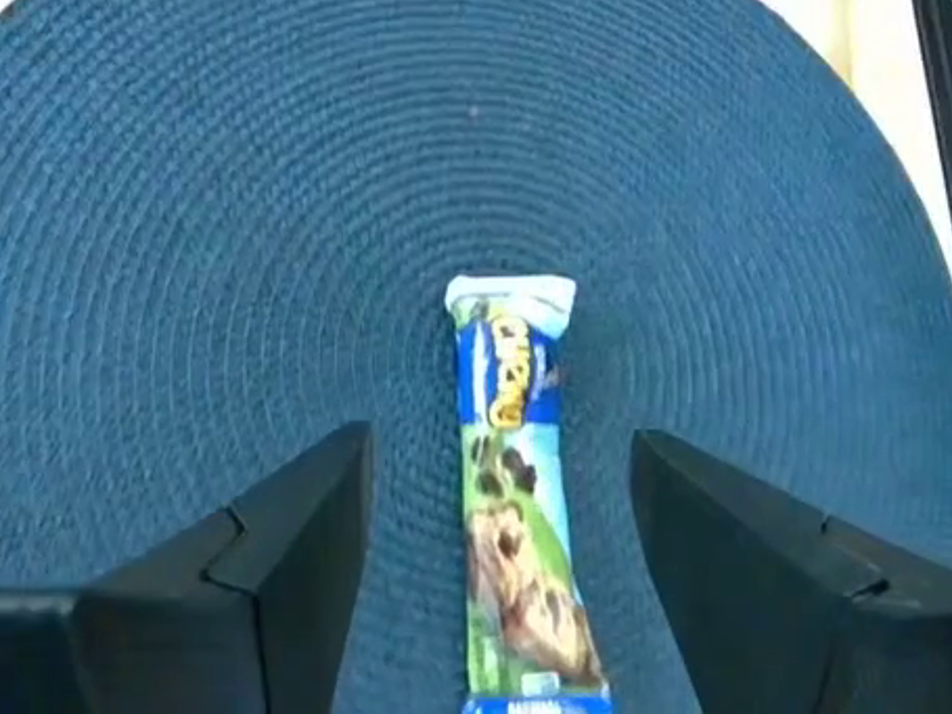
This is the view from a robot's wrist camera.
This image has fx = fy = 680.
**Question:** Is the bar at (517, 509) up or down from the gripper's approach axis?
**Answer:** Down.

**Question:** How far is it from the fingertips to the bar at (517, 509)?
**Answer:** 91 mm.

